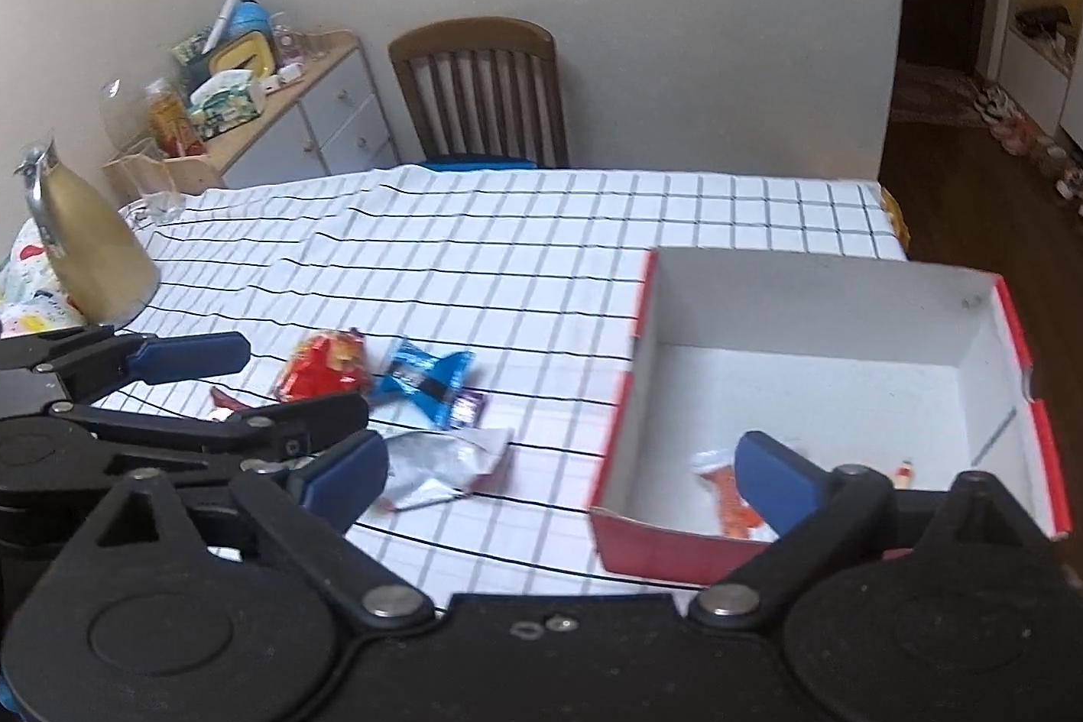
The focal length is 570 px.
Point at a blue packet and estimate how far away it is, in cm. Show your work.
Position in the image: (432, 382)
Endpoints: (388, 366), (460, 392)
Size in the image = sqrt((460 - 388)**2 + (392 - 366)**2) = 77 px
Real size ~ 6.2 cm
Depth = focal length * real size / size in the image = 570 * 6.2 / 77 = 45.9 cm
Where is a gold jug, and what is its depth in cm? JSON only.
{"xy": [106, 271], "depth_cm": 57.1}
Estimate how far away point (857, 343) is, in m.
0.406
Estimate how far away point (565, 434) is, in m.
0.420
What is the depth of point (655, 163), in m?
1.355
